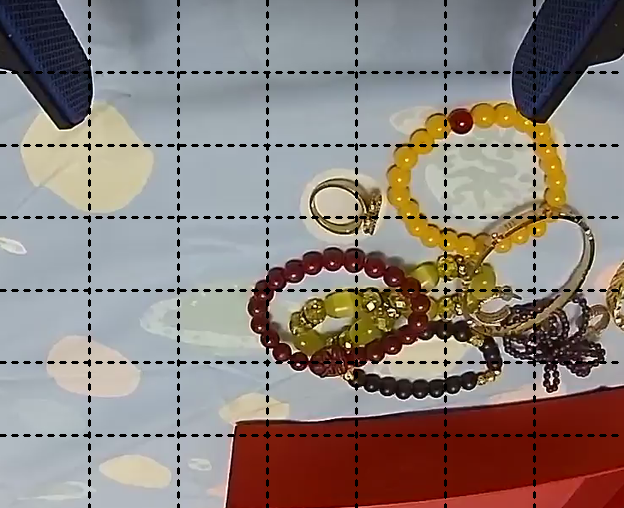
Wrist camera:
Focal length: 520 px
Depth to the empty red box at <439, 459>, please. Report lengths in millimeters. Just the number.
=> 233
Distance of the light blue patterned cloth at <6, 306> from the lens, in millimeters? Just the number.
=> 204
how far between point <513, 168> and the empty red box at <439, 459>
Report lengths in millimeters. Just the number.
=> 143
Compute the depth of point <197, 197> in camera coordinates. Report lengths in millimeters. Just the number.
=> 174
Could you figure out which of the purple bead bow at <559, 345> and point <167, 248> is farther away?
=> purple bead bow at <559, 345>
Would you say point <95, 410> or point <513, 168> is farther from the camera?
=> point <95, 410>
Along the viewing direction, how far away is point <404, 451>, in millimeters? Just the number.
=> 238
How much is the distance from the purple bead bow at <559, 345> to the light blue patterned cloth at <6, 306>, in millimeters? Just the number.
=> 250
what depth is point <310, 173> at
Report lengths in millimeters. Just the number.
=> 170
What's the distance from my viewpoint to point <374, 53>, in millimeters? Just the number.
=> 144
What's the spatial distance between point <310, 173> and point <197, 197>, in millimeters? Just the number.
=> 39
